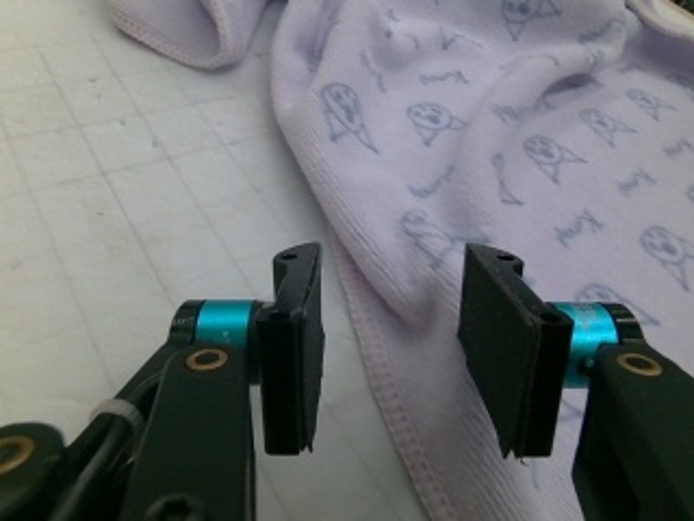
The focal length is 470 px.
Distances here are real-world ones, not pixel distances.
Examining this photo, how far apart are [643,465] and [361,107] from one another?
0.148 metres

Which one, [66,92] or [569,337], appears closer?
[569,337]

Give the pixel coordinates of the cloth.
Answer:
(558, 131)

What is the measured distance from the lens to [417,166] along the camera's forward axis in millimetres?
171

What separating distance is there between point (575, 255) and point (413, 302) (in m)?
0.086

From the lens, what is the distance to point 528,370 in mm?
73

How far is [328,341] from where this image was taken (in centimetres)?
12.2

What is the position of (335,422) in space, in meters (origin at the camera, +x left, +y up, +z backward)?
(0.003, -0.039, -0.113)

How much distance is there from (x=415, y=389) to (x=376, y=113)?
0.371 ft

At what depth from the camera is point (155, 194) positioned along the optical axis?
143mm

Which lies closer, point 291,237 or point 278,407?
point 278,407

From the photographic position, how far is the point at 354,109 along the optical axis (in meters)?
0.173

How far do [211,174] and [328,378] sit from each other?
7.8cm

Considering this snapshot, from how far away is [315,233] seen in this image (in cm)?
14.4

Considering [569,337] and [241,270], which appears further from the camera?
[241,270]

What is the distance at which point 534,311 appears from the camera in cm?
7.6

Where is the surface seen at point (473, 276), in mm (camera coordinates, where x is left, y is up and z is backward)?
(-26, -3, -96)

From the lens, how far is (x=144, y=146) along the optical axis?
15.4 centimetres
